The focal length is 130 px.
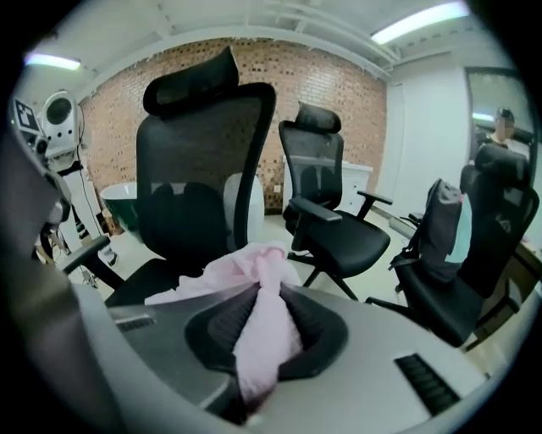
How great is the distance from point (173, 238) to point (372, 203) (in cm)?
104.3

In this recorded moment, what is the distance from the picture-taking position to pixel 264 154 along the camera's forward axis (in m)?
1.475

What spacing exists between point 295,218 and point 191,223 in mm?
555

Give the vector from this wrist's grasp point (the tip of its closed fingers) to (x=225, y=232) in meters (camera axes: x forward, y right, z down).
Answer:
(0.220, -0.111, -0.010)

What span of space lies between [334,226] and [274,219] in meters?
1.055

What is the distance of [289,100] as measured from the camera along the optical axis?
121.1 centimetres

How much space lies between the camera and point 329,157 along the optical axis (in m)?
0.769

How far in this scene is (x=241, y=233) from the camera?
30.7 cm

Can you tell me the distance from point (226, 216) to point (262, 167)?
4.499ft

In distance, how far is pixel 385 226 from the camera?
1.557m

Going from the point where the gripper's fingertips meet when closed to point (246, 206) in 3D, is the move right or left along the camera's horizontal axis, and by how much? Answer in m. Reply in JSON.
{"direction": "left", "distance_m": 0.050}

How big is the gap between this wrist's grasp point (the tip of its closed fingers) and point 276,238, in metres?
1.248

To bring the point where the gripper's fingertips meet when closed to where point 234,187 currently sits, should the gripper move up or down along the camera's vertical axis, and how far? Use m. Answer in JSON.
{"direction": "up", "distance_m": 0.123}

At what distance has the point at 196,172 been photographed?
1.024ft

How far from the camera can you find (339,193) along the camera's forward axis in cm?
85.1

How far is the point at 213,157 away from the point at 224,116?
0.116 m

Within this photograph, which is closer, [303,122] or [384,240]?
[384,240]

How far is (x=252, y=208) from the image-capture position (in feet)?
3.543

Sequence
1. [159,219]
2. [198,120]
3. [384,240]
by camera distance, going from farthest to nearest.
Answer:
[384,240]
[159,219]
[198,120]

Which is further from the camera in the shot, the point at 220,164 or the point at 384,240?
the point at 384,240

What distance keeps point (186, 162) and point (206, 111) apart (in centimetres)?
15.9

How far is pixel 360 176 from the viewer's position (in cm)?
127.8

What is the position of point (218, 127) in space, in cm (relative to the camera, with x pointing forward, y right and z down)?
(28.6, -13.9, -23.6)

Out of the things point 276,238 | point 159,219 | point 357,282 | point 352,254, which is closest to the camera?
point 159,219

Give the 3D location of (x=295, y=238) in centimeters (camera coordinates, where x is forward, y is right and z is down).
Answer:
(57.2, 11.3, 10.1)

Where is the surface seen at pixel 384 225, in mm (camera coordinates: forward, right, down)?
(1598, 1782, 132)

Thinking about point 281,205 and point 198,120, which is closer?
point 198,120
